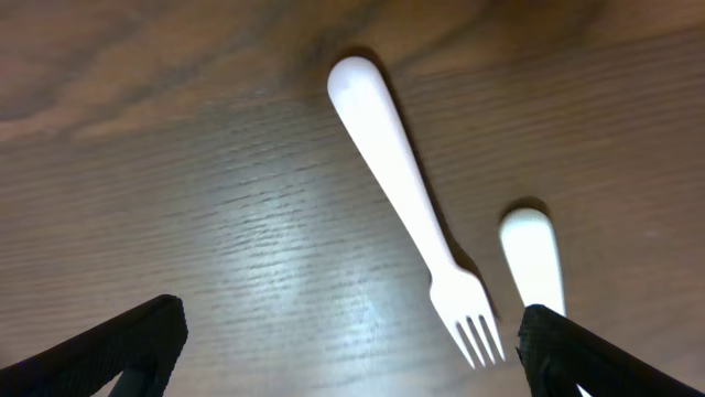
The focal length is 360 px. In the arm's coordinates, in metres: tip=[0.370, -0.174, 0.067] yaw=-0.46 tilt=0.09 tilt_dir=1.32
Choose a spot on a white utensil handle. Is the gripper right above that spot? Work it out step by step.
White utensil handle: at (358, 93)
Where the gripper would land: (353, 214)
Error right in the image ≈ 0.002 m
Error up in the image ≈ 0.055 m
Image right, in the arm's axes = (cos(yaw), sin(yaw)) = (cos(-0.46), sin(-0.46)) = (0.896, -0.444)
Image up, in the arm's axes = (-sin(yaw), cos(yaw)) = (0.444, 0.896)
Move = error right × image right + error up × image up = 0.002 × (0.896, -0.444) + 0.055 × (0.444, 0.896) = (0.026, 0.048) m
Goal = tip + move = (0.370, -0.174) + (0.026, 0.048) = (0.396, -0.126) m
Distance to move = √(0.026² + 0.048²) = 0.055 m
Lined up (within 0.02 m)? 0.055 ≥ 0.02, so no
